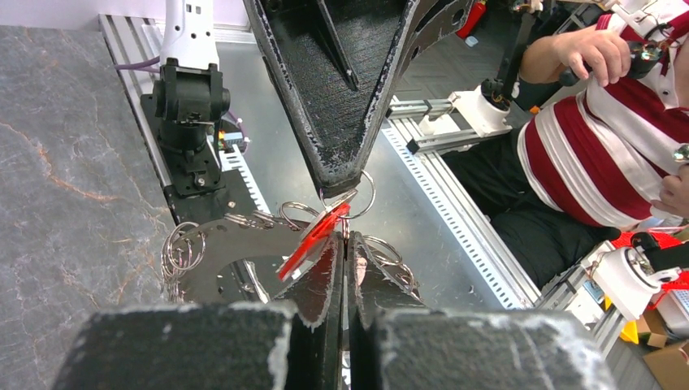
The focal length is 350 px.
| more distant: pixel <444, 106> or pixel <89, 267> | Pixel <444, 106> |
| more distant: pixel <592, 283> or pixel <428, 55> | Pixel <428, 55> |
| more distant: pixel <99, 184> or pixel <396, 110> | Pixel <396, 110> |
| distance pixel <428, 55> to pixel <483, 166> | 251.7cm |
